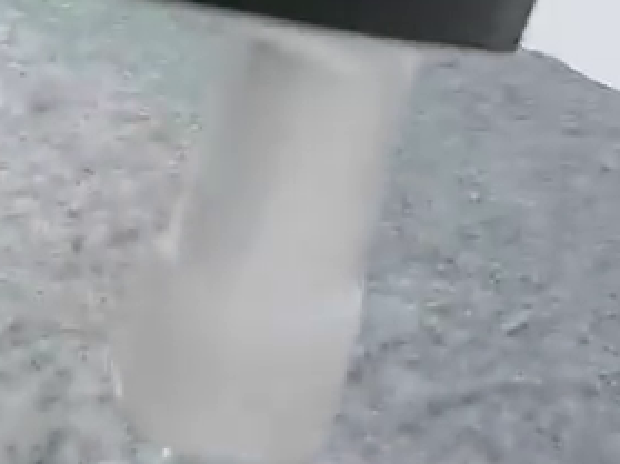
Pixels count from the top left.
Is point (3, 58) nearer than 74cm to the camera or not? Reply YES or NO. YES
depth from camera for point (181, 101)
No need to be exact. 49cm or so.
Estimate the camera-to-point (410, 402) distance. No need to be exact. I'd say 33cm.
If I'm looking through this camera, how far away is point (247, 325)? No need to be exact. Its depth is about 10cm.
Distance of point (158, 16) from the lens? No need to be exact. Roughly 56cm.
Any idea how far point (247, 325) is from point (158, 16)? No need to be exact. About 48cm apart.
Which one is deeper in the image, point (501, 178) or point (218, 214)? Looks like point (501, 178).
